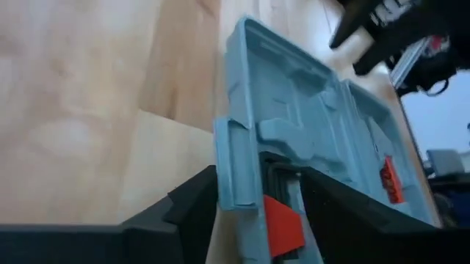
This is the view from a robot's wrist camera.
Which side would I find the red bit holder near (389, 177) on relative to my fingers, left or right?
right
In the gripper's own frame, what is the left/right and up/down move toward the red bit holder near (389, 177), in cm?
right by 15.6 and down by 7.7
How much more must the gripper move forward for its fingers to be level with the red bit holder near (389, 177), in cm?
13.0
